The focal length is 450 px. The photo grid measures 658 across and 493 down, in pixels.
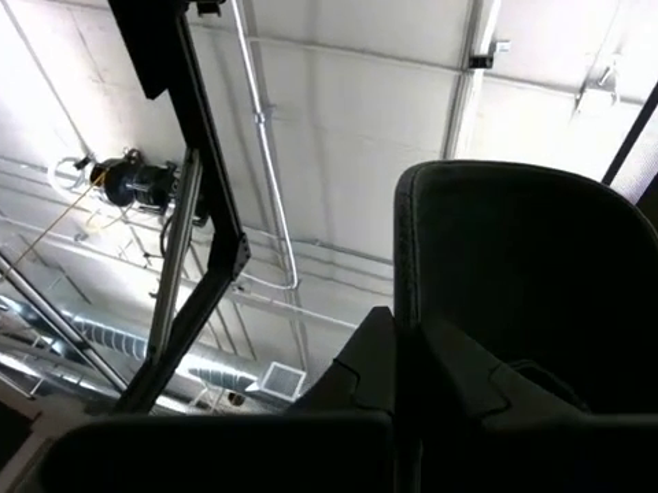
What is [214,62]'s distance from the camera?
2.140 meters

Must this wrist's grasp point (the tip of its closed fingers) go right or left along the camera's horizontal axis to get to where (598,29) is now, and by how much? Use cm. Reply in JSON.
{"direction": "right", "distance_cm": 89.4}

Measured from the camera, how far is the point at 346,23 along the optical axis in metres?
1.761

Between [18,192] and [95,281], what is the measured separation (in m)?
0.998

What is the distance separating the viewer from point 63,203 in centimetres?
344.4

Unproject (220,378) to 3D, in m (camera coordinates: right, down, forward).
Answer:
(-1.140, 1.396, 4.722)

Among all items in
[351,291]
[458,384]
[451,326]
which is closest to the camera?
[458,384]

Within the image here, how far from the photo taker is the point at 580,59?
4.994ft

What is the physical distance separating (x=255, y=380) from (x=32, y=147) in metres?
2.803

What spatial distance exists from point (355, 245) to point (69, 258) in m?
2.695

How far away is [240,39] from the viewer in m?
1.954

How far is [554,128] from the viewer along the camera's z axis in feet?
5.802

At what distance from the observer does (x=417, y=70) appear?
71.18 inches

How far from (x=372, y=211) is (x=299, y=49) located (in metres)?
0.968

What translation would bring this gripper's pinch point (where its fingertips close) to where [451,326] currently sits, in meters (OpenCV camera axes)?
(0.007, -0.003, -0.020)

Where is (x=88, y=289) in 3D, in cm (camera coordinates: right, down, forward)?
(-226.5, 41.0, 430.3)

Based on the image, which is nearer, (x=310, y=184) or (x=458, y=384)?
(x=458, y=384)

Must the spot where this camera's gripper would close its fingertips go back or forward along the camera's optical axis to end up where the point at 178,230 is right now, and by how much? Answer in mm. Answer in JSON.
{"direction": "forward", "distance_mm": 510}

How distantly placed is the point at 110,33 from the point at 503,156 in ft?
6.429

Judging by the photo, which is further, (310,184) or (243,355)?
(243,355)

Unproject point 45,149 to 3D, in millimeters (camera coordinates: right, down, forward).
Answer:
(-1879, -643, 3053)

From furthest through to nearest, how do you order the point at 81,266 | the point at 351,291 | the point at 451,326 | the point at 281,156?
1. the point at 81,266
2. the point at 351,291
3. the point at 281,156
4. the point at 451,326

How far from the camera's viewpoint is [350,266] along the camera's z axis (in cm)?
301.5

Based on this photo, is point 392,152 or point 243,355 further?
point 243,355

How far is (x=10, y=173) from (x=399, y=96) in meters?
2.991

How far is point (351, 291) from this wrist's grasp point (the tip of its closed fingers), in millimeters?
3129

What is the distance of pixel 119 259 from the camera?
3.709m
